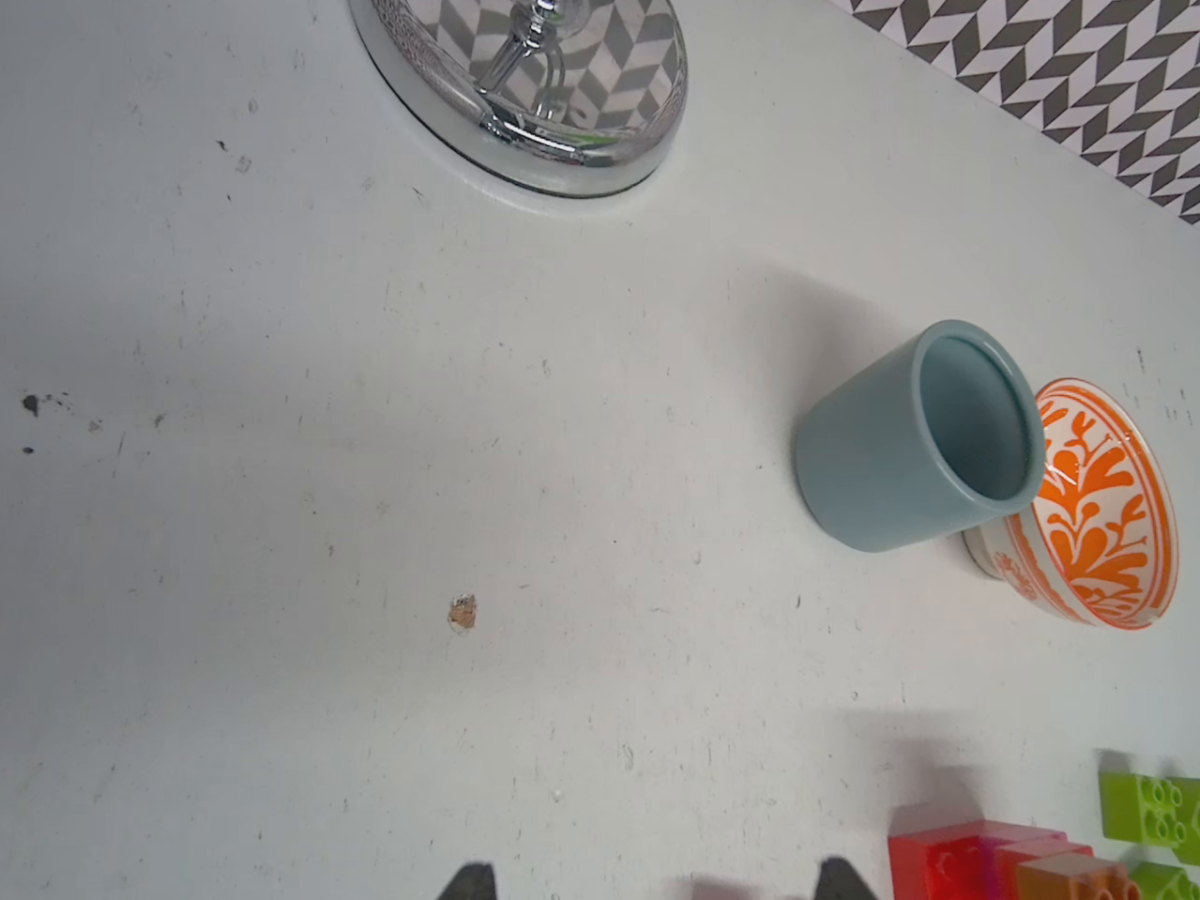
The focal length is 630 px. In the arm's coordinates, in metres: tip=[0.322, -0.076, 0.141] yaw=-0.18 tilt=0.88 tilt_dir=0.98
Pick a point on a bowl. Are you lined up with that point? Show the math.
Bowl: at (1086, 553)
Spot straight below the gripper: (456, 805)
Gap right in the image ≈ 0.322 m
Gap up in the image ≈ 0.109 m
Image right, in the arm's axes = (cos(yaw), sin(yaw)) = (cos(-0.18), sin(-0.18)) = (0.984, -0.179)
Image up, in the arm's axes = (-sin(yaw), cos(yaw)) = (0.179, 0.984)
Move = gap right × image right + gap up × image up = 0.322 × (0.984, -0.179) + 0.109 × (0.179, 0.984) = (0.336, 0.050) m
New position = tip + move = (0.322, -0.076) + (0.336, 0.050) = (0.658, -0.026) m
Distance to move = √(0.336² + 0.050²) = 0.340 m
Lined up (within 0.02 m)? 0.340 ≥ 0.02, so no
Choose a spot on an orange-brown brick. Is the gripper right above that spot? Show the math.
Orange-brown brick: at (1079, 892)
Spot straight below the gripper: (456, 805)
Gap right in the image ≈ 0.194 m
Gap up in the image ≈ -0.027 m
Image right, in the arm's axes = (cos(yaw), sin(yaw)) = (cos(-0.18), sin(-0.18)) = (0.984, -0.179)
Image up, in the arm's axes = (-sin(yaw), cos(yaw)) = (0.179, 0.984)
Move = gap right × image right + gap up × image up = 0.194 × (0.984, -0.179) + (-0.027) × (0.179, 0.984) = (0.186, -0.061) m
New position = tip + move = (0.322, -0.076) + (0.186, -0.061) = (0.508, -0.137) m
Distance to move = √(0.186² + (-0.061)²) = 0.196 m
Lined up (within 0.02 m)? 0.196 ≥ 0.02, so no
